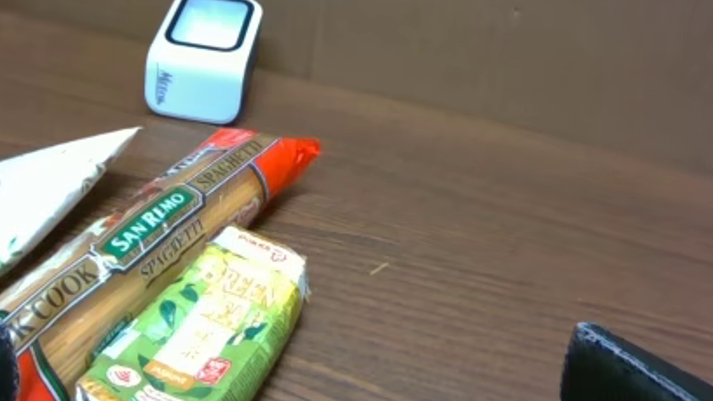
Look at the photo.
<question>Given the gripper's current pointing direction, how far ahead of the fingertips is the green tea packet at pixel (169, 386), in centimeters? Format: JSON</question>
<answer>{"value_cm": 10.7}</answer>
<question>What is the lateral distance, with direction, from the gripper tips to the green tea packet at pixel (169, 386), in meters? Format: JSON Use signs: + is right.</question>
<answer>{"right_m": -0.051}</answer>
